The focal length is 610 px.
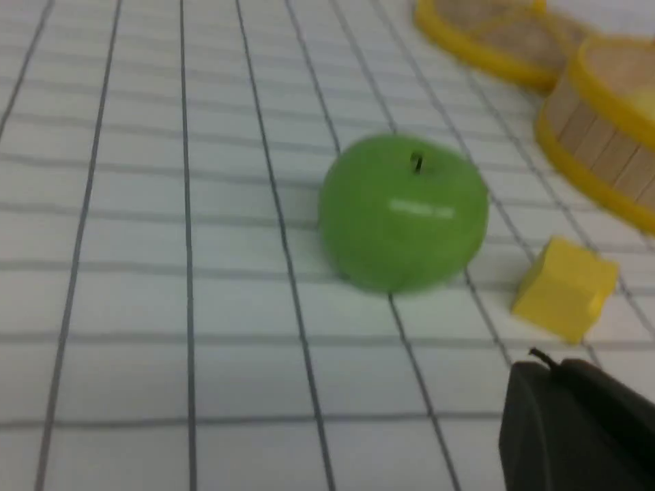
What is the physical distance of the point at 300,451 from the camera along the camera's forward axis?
0.224 metres

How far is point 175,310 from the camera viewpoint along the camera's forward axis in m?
0.258

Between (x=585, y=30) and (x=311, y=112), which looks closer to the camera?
(x=311, y=112)

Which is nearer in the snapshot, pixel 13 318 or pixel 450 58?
pixel 13 318

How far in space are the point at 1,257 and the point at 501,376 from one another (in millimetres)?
222

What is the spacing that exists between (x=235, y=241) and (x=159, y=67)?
172mm

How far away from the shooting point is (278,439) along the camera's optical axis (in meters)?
0.225

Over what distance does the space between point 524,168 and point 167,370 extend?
11.53 inches

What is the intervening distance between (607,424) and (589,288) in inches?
8.14

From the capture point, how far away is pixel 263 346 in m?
0.255

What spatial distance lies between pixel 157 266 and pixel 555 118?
0.999ft

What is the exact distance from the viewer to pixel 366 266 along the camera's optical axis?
0.893 ft

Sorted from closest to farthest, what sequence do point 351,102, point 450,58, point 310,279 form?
point 310,279 < point 351,102 < point 450,58

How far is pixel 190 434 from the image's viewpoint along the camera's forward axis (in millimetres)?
218

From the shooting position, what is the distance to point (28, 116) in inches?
13.12

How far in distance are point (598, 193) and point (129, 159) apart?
295 millimetres

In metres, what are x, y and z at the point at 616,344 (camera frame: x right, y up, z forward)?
(0.144, -0.049, 0.314)

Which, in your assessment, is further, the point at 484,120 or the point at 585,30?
the point at 585,30

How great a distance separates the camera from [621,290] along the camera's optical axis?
34.9 centimetres

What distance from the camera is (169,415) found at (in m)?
0.221

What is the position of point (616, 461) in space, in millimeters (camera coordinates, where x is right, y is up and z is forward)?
(40, -30, 88)

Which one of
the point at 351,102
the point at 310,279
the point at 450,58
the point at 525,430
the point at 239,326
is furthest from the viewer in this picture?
the point at 450,58

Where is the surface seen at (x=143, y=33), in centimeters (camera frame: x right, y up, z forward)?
(-13.1, 15.1, 43.8)
